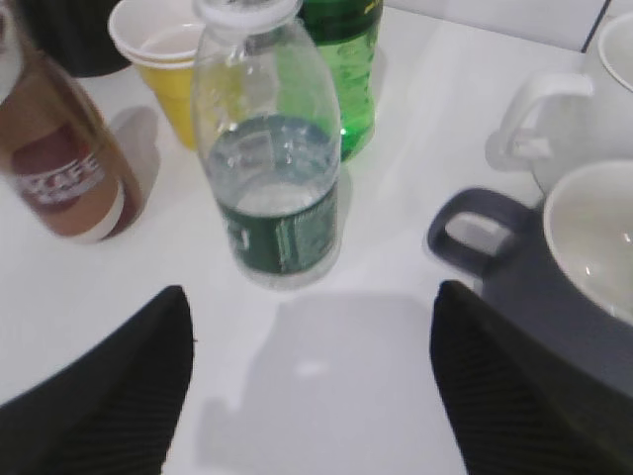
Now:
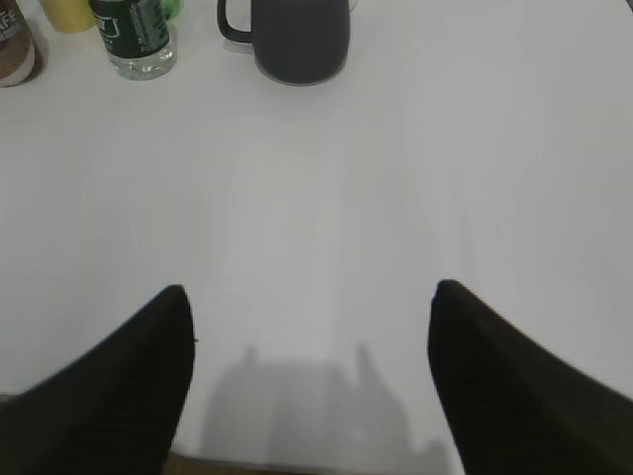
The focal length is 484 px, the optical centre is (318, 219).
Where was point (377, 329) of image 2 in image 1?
out of view
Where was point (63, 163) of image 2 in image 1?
hidden
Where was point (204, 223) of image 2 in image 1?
out of view
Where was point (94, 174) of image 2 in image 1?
out of view
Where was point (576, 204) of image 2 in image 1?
out of view
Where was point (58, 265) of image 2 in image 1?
out of view
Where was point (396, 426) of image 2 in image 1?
out of view
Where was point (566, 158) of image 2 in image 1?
out of view
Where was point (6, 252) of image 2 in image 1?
out of view
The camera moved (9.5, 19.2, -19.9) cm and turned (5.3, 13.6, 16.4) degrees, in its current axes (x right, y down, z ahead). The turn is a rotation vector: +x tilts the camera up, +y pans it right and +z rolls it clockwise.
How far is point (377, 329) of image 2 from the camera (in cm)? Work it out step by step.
In image 1: out of view, so can't triangulate
Estimated depth ≈ 29.8 cm
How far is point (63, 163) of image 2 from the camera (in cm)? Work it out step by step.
In image 1: hidden, so can't triangulate
Estimated depth ≈ 38.2 cm
